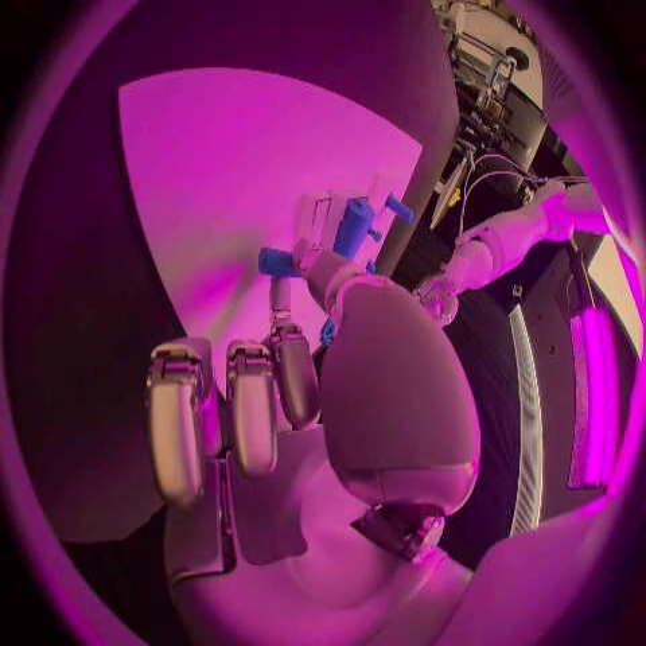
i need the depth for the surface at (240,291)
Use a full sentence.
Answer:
The surface at (240,291) has a depth from the camera of 13.6 cm.
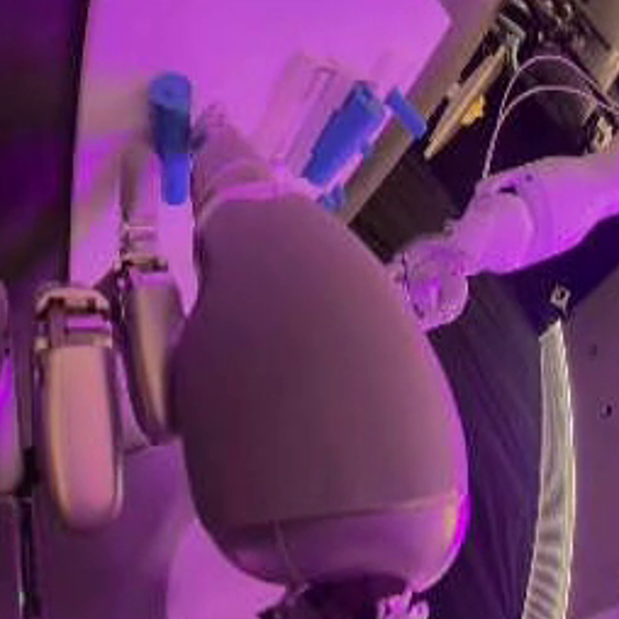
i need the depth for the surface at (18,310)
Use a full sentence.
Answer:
The surface at (18,310) has a depth from the camera of 10.9 cm.
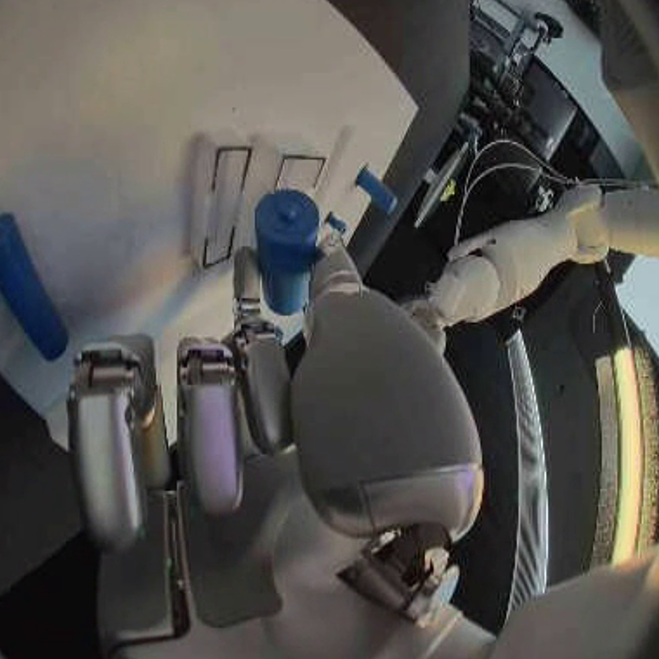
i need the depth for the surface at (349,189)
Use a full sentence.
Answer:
The surface at (349,189) has a depth from the camera of 23.3 cm.
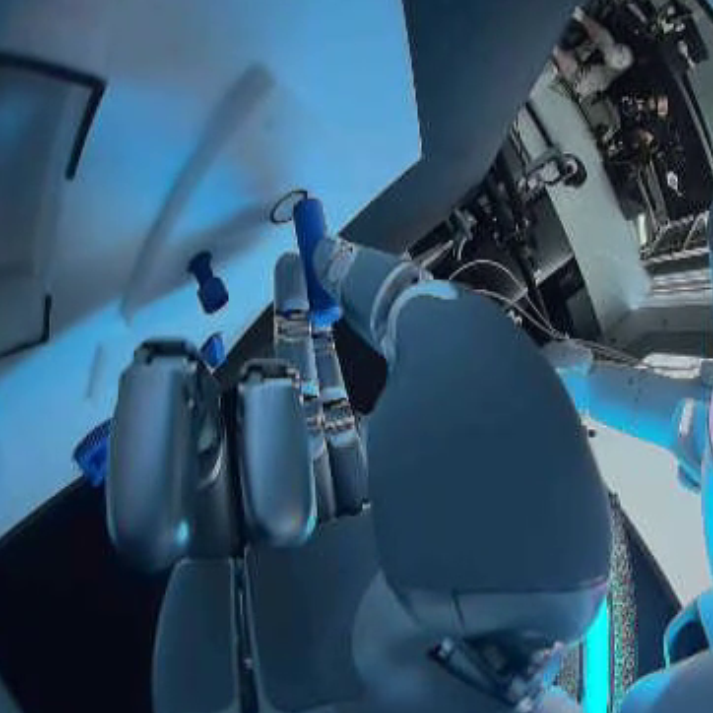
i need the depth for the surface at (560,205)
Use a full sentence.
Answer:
The surface at (560,205) has a depth from the camera of 199.8 cm.
